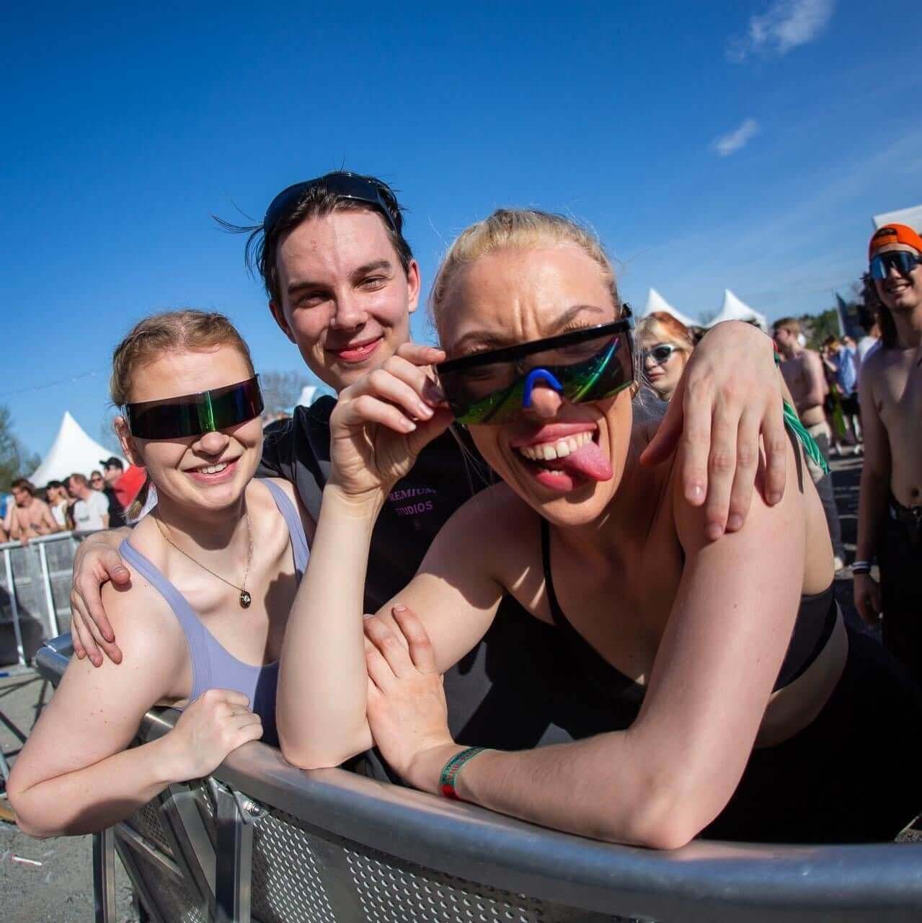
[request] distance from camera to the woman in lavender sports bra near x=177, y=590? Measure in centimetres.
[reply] ~117.7 centimetres
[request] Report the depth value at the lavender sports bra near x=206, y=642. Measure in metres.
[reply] ~1.165 metres
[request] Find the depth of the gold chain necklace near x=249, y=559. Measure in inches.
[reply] ~50.8 inches
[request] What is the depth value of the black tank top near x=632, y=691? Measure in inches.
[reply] ~39.2 inches
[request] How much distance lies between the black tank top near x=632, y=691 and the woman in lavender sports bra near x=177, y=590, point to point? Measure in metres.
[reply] ~0.517 metres
